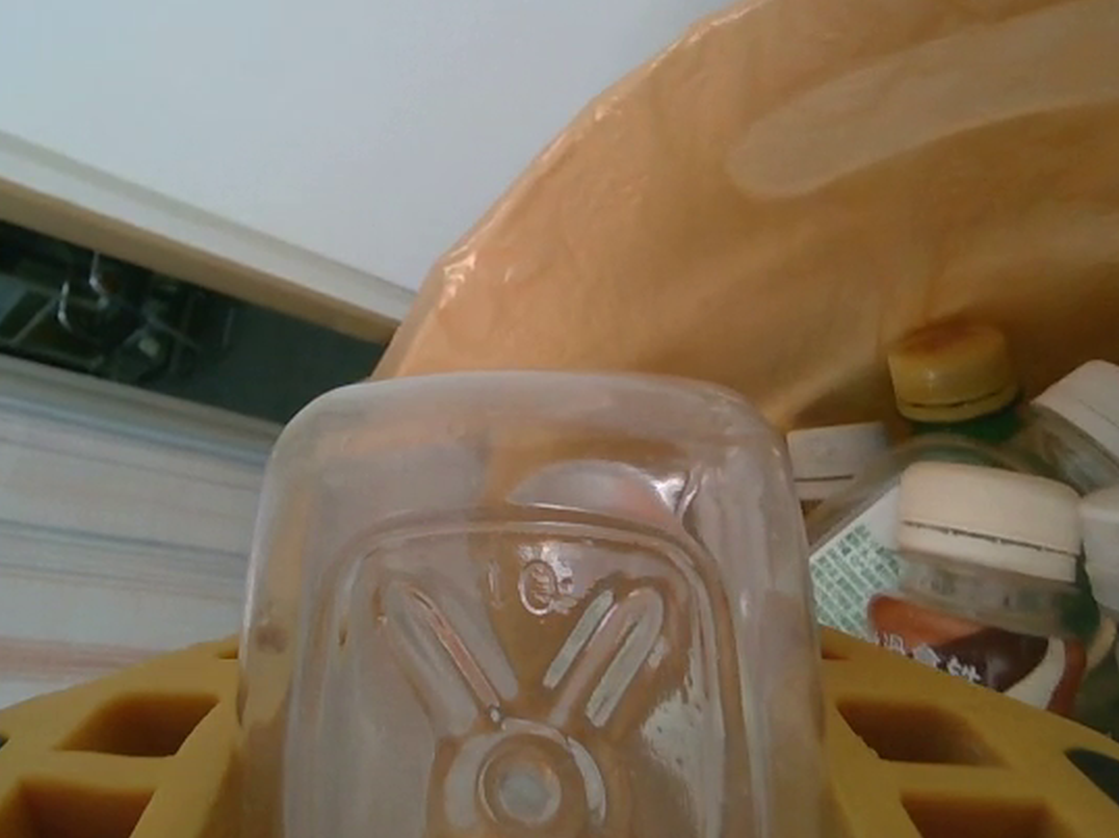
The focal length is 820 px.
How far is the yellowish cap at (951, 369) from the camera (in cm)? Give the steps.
True span ≈ 2.8 cm
Edges: (940, 324), (963, 419)
Span in pixels = √((963 − 940)² + (419 − 324)²) = 98 px
Depth = focal length × true span ÷ span in pixels = 820 × 2.8 ÷ 98 = 23.4 cm
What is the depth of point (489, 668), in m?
0.065
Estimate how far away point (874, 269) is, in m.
0.212
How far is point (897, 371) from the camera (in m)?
0.232
